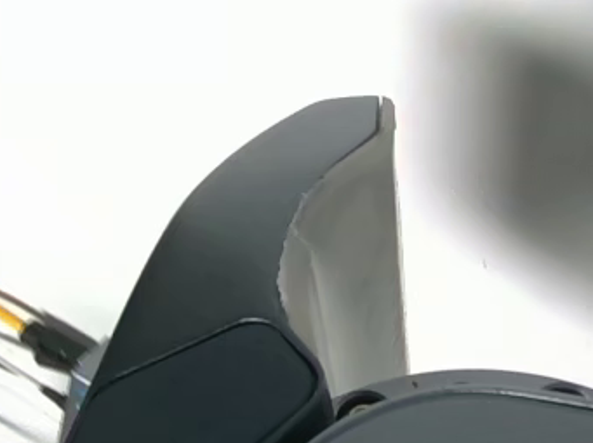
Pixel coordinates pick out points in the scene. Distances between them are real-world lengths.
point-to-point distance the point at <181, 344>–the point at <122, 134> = 26.0 centimetres
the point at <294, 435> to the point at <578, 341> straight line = 24.0 centimetres
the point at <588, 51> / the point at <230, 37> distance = 13.6 centimetres
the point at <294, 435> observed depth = 6.7 centimetres
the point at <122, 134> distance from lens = 32.2 centimetres
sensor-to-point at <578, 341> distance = 27.4 centimetres
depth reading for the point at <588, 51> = 20.9 centimetres
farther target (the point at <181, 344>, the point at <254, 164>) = the point at <254, 164>
